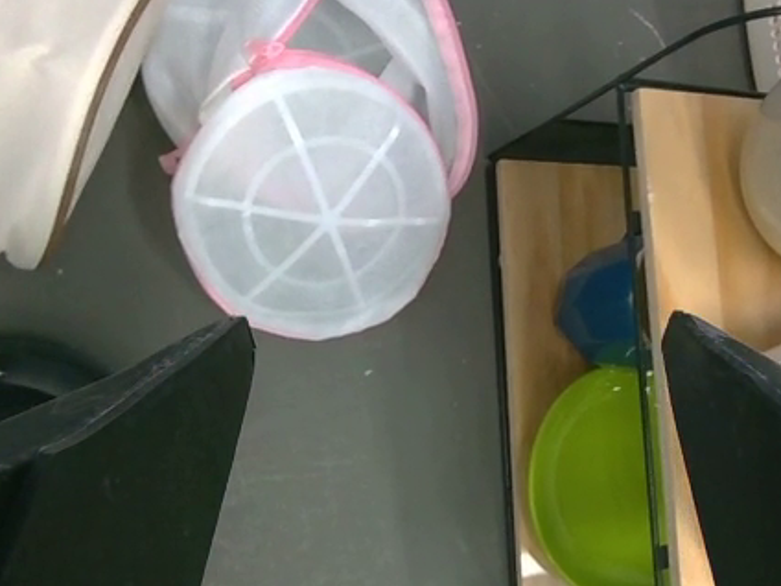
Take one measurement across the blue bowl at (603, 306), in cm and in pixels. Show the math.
True size ≈ 6.8 cm
Edges: (597, 251), (597, 363)
Size in the image = 363 - 251 = 112 px
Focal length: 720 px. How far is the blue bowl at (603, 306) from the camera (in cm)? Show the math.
Depth = focal length × true size / size in the image = 720 × 6.8 / 112 = 43.7 cm
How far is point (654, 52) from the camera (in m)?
0.555
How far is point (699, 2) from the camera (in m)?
0.577
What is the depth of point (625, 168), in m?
0.344
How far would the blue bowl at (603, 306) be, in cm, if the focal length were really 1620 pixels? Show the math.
Depth = focal length × true size / size in the image = 1620 × 6.8 / 112 = 98.4 cm
